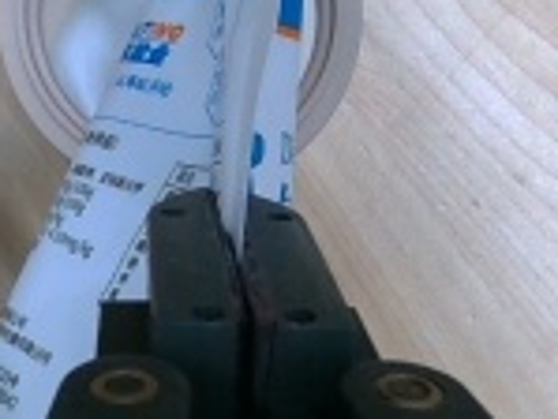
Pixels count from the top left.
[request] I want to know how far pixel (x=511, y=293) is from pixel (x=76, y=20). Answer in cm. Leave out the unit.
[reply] 17.4
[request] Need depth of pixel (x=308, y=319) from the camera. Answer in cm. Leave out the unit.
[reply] 8.2
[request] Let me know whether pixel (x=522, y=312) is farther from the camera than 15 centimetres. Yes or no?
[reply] yes
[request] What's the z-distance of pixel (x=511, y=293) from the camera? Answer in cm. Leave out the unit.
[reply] 28.3
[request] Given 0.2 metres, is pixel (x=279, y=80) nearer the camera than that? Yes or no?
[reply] yes
